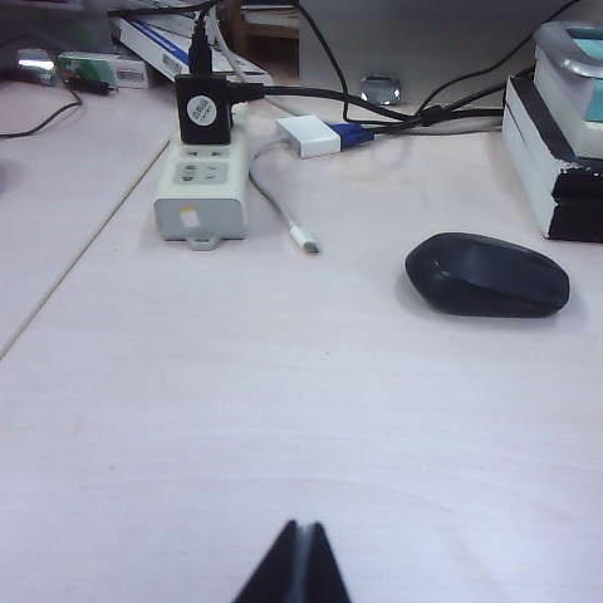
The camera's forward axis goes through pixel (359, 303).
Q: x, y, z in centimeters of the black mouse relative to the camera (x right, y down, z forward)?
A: [7.2, -1.6, 32.1]
